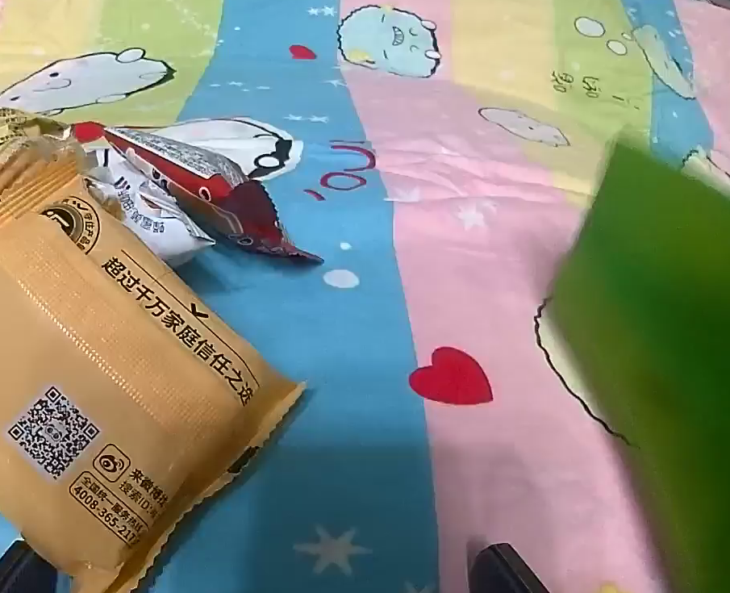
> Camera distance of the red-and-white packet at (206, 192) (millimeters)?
139 mm
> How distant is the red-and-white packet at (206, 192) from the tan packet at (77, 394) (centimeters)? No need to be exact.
8 cm
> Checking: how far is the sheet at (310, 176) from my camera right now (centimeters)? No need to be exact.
24 cm
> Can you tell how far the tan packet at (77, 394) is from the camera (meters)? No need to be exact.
0.08 m
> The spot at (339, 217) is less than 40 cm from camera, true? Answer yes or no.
yes
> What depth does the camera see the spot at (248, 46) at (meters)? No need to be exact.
0.44 m
